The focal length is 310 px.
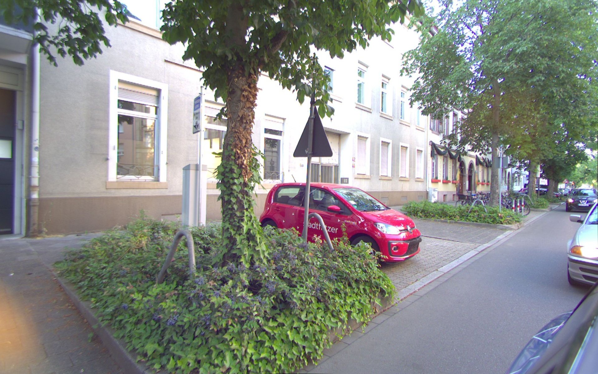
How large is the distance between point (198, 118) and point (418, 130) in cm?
1475

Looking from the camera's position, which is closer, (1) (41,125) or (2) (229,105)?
(2) (229,105)

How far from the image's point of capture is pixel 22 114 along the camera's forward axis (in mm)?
6797

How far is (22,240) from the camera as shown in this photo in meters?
6.14

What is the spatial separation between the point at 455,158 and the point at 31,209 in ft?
94.1

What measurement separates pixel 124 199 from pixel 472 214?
12.0m

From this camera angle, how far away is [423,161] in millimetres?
21911

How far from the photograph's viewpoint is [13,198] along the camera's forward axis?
22.3 feet

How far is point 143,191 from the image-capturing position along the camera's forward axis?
820 centimetres

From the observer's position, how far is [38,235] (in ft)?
21.3

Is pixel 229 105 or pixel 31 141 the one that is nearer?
pixel 229 105

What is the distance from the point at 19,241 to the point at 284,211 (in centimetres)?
528

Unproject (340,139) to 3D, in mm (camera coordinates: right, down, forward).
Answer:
(2298, -2147, 15536)

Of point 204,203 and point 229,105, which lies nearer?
point 229,105

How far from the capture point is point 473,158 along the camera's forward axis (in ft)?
102

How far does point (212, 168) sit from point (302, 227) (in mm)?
4790

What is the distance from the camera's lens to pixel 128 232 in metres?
4.99

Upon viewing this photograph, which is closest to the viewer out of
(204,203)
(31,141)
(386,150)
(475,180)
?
(31,141)

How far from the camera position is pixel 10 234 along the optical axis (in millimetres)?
6605

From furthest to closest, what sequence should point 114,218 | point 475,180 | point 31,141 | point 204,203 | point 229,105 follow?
point 475,180
point 204,203
point 114,218
point 31,141
point 229,105

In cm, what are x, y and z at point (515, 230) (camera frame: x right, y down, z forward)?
(761, 155, 1064)

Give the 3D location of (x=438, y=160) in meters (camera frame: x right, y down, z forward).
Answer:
(11.15, -1.71, 24.06)

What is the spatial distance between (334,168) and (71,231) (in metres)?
11.0
